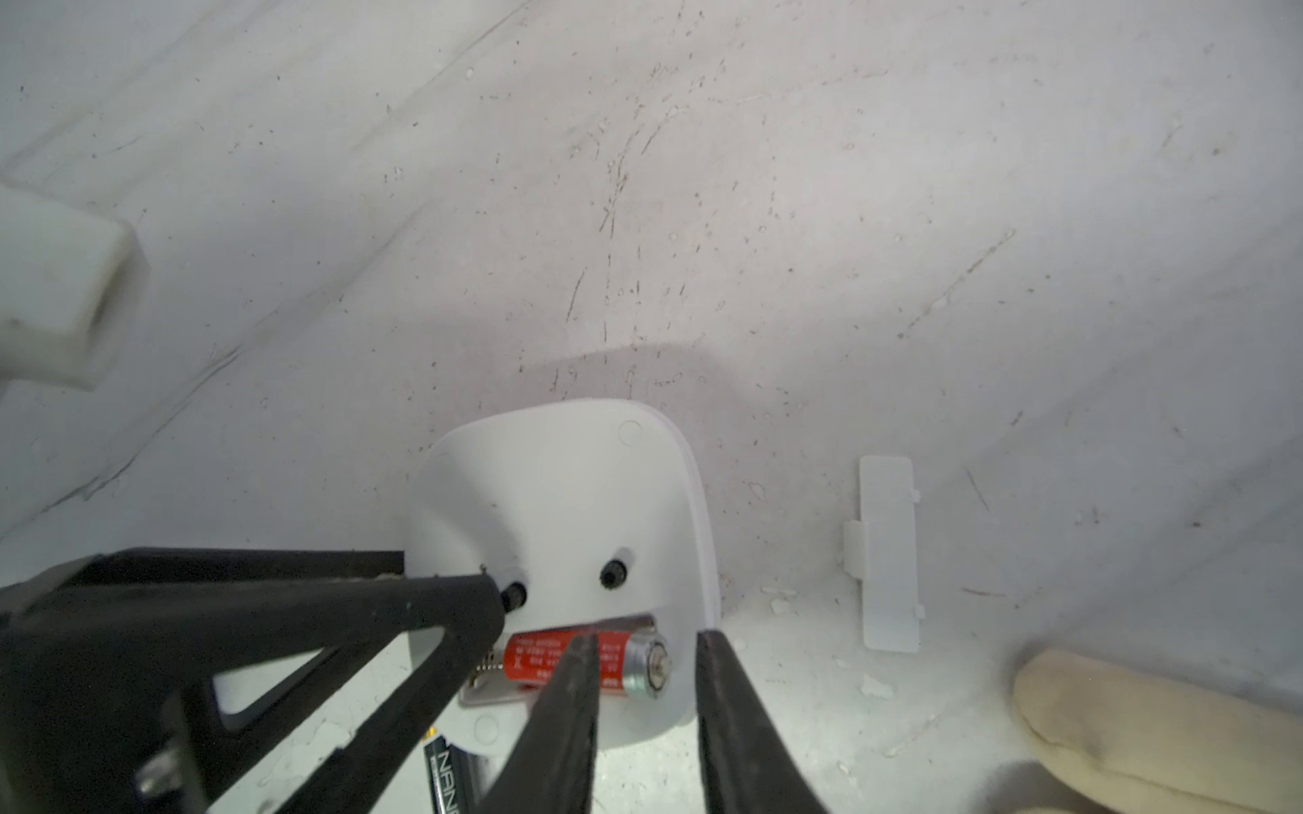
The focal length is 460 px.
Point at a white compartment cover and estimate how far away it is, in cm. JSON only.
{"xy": [888, 556], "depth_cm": 15.1}
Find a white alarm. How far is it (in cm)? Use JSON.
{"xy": [564, 493], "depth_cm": 13.2}
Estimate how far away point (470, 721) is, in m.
0.133
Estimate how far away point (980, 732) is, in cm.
14.0
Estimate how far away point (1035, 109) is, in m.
0.169
